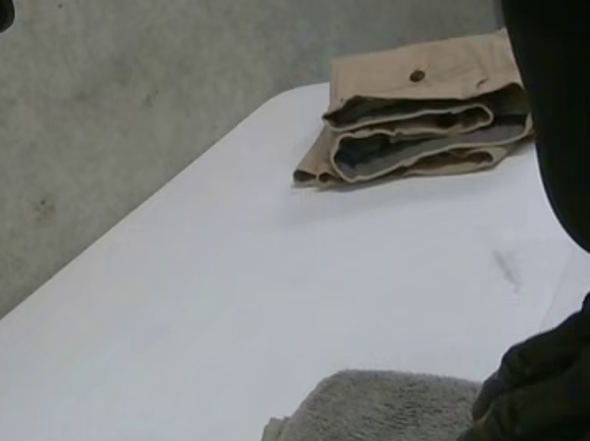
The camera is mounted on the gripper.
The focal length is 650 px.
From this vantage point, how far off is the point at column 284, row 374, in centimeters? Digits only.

42.7

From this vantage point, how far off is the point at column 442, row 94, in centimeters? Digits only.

55.6

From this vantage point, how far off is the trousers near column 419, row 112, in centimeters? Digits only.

57.4

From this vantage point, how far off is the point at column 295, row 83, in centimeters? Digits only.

106.7

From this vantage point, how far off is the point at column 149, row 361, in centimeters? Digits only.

49.7

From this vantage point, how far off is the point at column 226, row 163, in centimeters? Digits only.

82.2

